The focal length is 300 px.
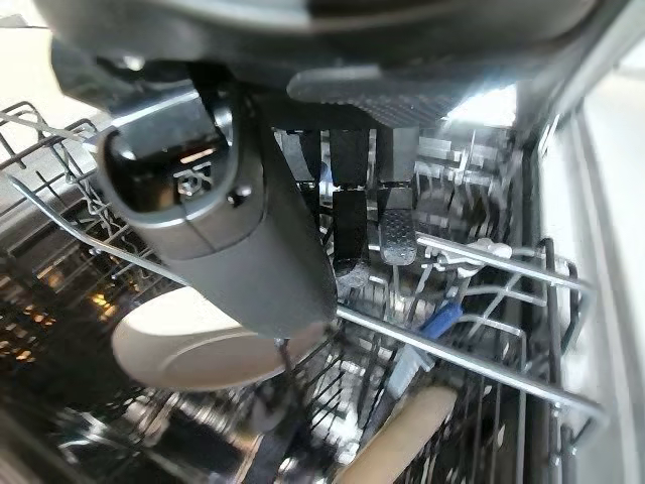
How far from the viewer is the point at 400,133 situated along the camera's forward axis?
109 millimetres

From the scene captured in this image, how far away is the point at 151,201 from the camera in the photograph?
0.189ft

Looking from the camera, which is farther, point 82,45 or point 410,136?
point 410,136

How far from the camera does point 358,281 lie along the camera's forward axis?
0.143 m

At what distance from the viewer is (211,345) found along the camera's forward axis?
0.971 feet

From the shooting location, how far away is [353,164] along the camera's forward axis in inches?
4.98

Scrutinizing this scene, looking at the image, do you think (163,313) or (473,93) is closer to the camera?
(473,93)

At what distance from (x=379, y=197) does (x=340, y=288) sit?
4.7 centimetres

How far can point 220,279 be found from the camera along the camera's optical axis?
2.66 inches

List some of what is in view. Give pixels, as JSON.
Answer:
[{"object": "dishwasher rack", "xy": [474, 303]}]

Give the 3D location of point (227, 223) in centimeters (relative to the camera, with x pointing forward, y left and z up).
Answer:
(5.6, 1.7, 0.5)

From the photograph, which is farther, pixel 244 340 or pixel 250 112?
pixel 244 340

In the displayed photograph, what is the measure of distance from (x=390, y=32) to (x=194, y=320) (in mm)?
298

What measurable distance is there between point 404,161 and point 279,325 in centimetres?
7.9

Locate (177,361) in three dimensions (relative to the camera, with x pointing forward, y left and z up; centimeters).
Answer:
(28.8, 13.6, -10.5)

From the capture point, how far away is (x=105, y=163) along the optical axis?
0.055 meters

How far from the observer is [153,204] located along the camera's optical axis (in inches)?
2.28
